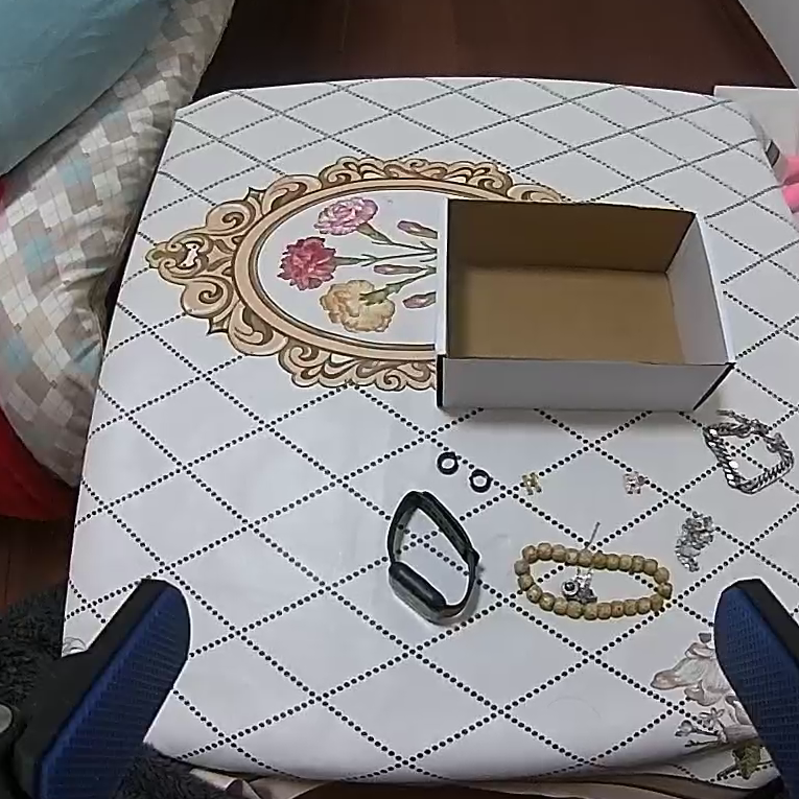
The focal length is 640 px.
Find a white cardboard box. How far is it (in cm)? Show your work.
Position in the image: (561, 303)
Endpoints: (438, 304), (722, 304)
Apparent span = 722 − 438 = 284 px
Physical span ≈ 19.4 cm
Distance = focal length × physical span ÷ apparent span = 640 × 19.4 ÷ 284 = 43.7 cm
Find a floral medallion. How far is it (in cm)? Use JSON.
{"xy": [318, 269], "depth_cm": 46.4}
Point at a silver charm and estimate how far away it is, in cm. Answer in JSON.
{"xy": [730, 425], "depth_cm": 41.2}
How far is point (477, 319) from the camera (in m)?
0.44
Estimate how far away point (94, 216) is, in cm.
49.0
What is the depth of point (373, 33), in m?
1.26
